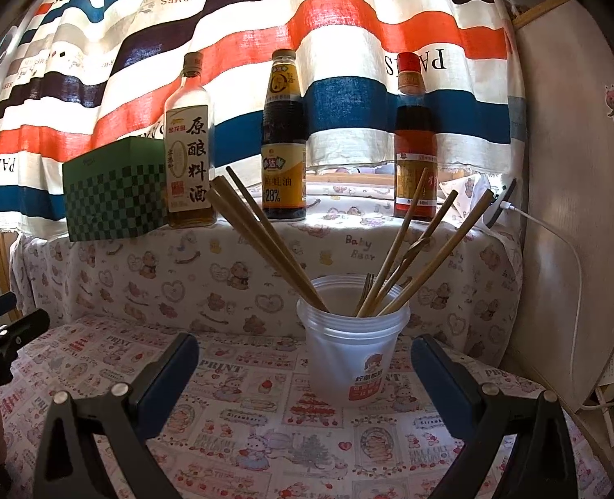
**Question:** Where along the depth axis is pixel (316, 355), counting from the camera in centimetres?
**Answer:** 19.6 centimetres.

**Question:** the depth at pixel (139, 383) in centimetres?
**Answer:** 6.1 centimetres.

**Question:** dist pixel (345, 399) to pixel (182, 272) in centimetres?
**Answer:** 24.3 centimetres.

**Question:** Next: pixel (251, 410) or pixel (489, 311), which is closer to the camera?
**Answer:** Pixel (251, 410).

